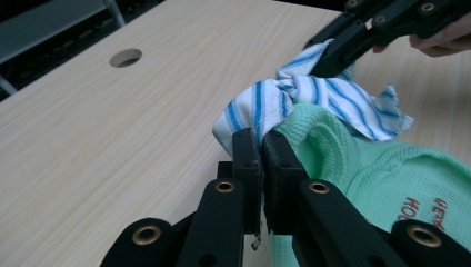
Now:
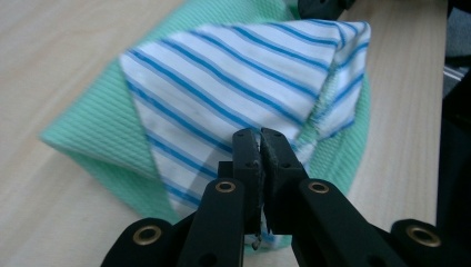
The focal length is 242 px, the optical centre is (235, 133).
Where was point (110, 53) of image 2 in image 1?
hidden
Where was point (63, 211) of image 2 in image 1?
out of view
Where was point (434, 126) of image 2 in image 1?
out of view
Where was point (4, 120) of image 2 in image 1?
hidden
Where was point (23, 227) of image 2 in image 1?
out of view
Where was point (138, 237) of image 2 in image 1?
on the gripper
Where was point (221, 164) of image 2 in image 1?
on the gripper
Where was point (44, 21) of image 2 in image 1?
hidden
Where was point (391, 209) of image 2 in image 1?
out of view
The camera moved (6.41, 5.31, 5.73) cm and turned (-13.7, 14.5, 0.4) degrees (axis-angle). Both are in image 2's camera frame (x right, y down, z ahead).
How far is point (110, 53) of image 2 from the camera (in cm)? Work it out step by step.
Same point in image 1: hidden, so can't triangulate
Estimated depth ≈ 15.9 cm
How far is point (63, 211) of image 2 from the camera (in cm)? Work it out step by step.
Same point in image 1: out of view, so can't triangulate
Estimated depth ≈ 11.7 cm
